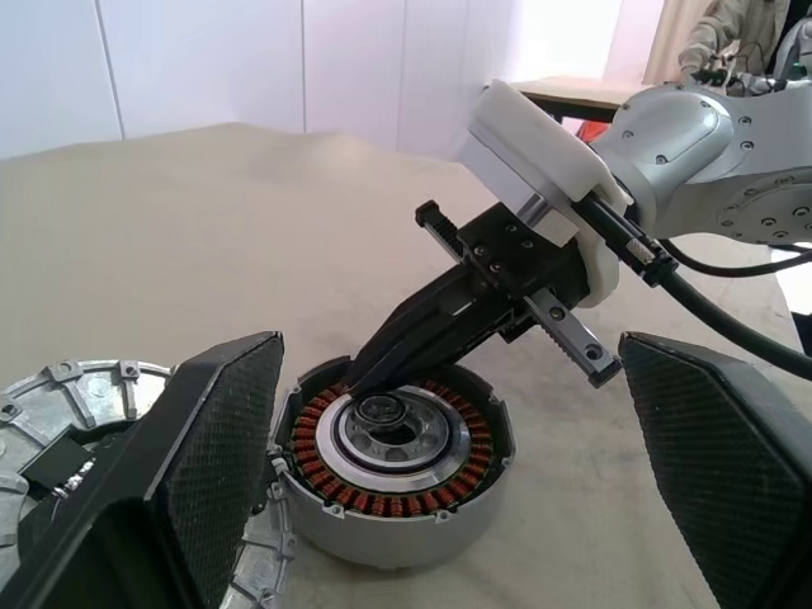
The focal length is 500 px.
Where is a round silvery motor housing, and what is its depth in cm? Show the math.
Pixel: (393, 481)
Edge pixels: (384, 568), (398, 389)
Apparent span = √((398 − 384)² + (568 − 389)²) = 180 px
True span ≈ 5.8 cm
Distance from the camera = focal length × true span ÷ apparent span = 500 × 5.8 ÷ 180 = 16.1 cm
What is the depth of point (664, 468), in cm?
8.3
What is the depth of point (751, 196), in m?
0.204
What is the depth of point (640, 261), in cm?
13.0
